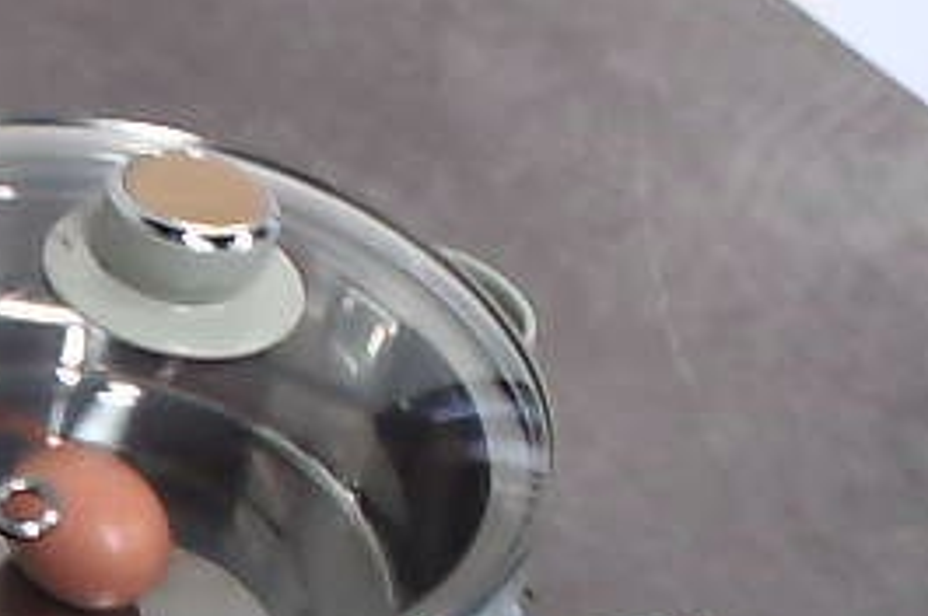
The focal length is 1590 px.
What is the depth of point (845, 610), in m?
0.677
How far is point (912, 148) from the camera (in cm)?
107.8
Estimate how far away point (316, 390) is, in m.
0.529
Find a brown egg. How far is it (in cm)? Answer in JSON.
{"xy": [103, 558], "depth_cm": 45.5}
